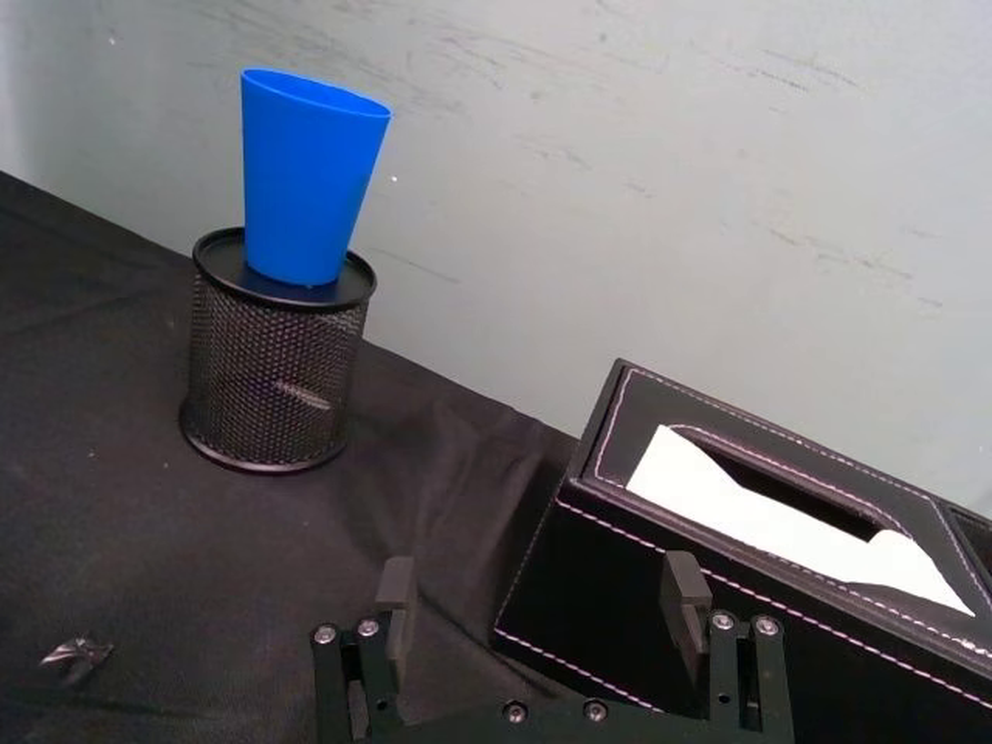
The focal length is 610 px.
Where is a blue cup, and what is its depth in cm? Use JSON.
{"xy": [306, 174], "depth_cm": 24.7}
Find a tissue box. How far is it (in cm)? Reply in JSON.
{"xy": [806, 670], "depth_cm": 21.0}
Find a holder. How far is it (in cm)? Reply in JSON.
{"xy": [281, 365], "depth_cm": 27.1}
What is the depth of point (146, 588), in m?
0.231
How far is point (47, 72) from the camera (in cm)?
79.4
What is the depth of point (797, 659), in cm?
21.0
